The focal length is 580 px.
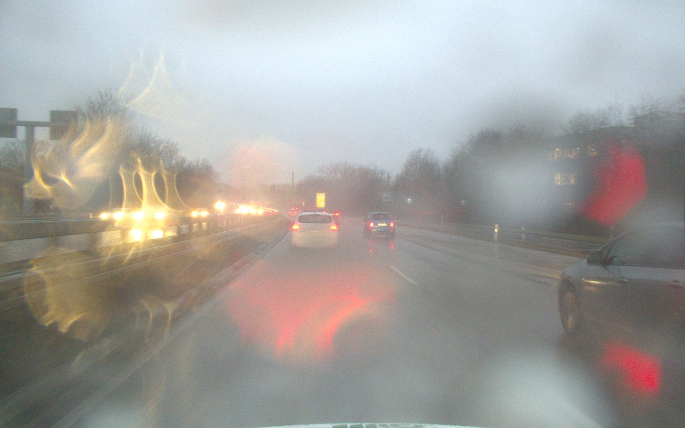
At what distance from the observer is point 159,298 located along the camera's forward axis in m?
9.35

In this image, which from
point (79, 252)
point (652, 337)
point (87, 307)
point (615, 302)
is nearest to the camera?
point (652, 337)

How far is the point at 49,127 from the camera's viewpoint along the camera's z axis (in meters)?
37.4

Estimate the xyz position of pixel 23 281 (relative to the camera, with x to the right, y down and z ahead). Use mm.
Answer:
(-3256, 684, 5776)

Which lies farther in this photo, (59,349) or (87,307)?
(87,307)

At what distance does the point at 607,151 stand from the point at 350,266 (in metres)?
35.2

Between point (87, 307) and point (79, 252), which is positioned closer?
point (87, 307)

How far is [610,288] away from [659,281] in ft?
2.57

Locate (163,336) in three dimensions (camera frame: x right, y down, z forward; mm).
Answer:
(-2330, 1522, 7289)

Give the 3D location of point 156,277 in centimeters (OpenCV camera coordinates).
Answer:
(-395, 132, 1188)

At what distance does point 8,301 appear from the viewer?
221 inches

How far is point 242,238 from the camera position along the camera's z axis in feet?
85.1

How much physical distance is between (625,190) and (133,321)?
146ft

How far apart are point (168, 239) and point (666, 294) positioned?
1012 centimetres

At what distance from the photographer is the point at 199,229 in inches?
654

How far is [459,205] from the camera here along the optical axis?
64.5 m

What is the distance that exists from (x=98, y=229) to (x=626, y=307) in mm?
6899

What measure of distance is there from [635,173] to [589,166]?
4.98 m

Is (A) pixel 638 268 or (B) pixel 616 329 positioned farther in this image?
(B) pixel 616 329

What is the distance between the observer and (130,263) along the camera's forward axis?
360 inches

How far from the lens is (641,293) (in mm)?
5854

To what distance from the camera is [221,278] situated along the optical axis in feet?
43.4

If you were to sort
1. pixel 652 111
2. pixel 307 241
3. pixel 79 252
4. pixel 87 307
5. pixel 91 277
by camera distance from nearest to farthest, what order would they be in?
pixel 91 277
pixel 87 307
pixel 79 252
pixel 307 241
pixel 652 111
